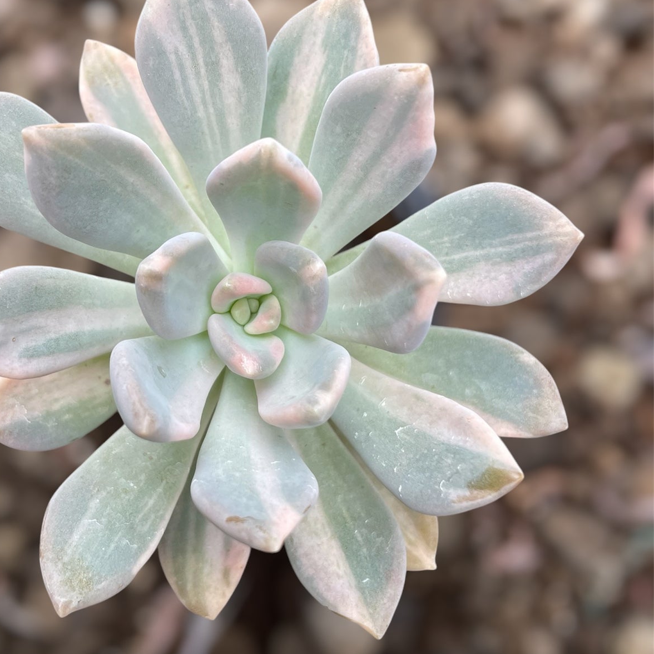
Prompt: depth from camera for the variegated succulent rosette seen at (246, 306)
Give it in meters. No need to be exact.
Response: Roughly 0.19 m

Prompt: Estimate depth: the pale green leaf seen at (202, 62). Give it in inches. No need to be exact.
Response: Roughly 7 in

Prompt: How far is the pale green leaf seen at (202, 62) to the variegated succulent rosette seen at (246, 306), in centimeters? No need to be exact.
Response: Roughly 4 cm

